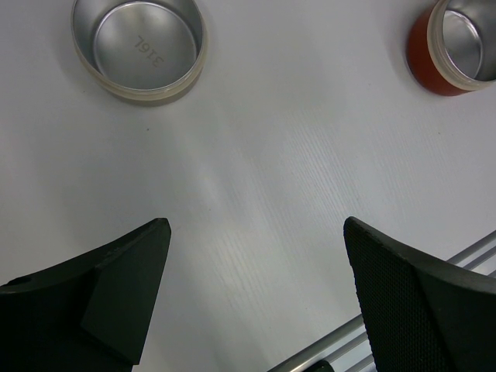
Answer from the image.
Ignoring left-right and up-down, how far ahead of the fingers along the gripper's pointing direction is the shallow round cream-rimmed metal tin seen at (142, 48)?
A) 13 centimeters B) 22 centimeters
Answer: B
Figure out whether the shallow round cream-rimmed metal tin seen at (142, 48) lies left or right of the hand.
A) left B) right
Answer: A
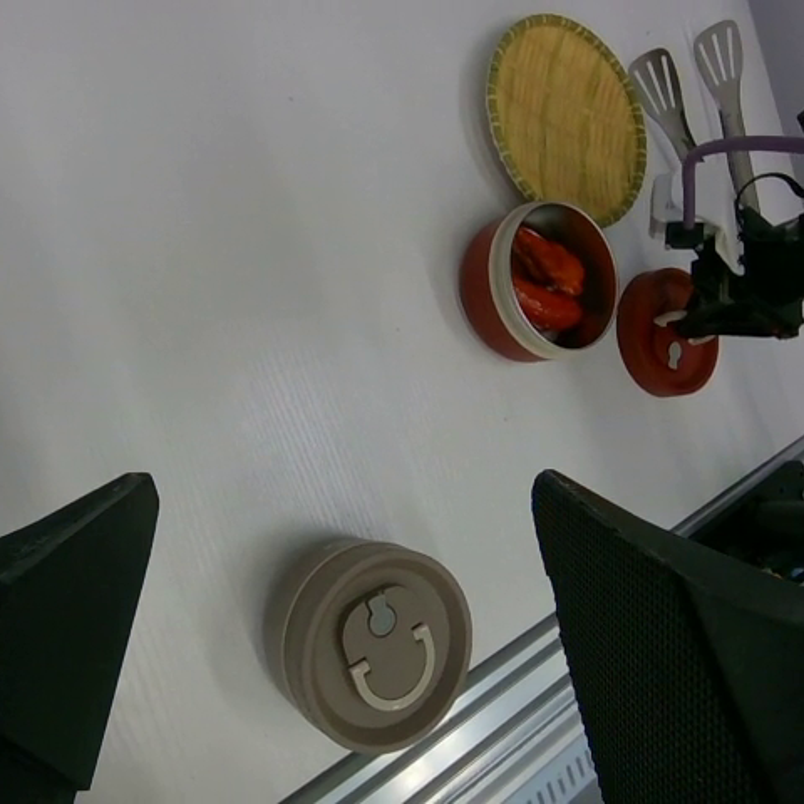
Ignoring left-right and up-down, how far ahead of the fingers along the gripper's pointing direction is the lid seen at (376, 644)?
A) 5 centimeters B) 3 centimeters C) 11 centimeters D) 1 centimeter
Answer: A
Figure out whether the lid seen at (376, 644) lies left or right of the hand.
A) right B) left
Answer: A
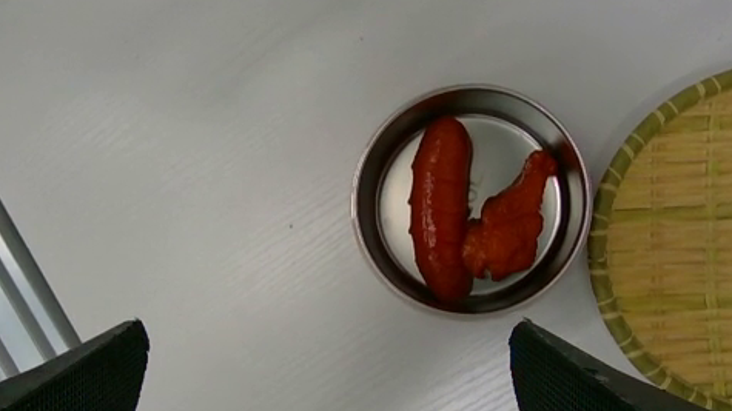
Ignoring left-right and up-down, how far ahead of the fingers along the gripper's pointing direction is the small steel tin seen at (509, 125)?
A) 25 centimeters B) 35 centimeters C) 13 centimeters D) 18 centimeters
Answer: D
Figure out whether the small steel tin lies left or right of the hand.
A) right B) left
Answer: A
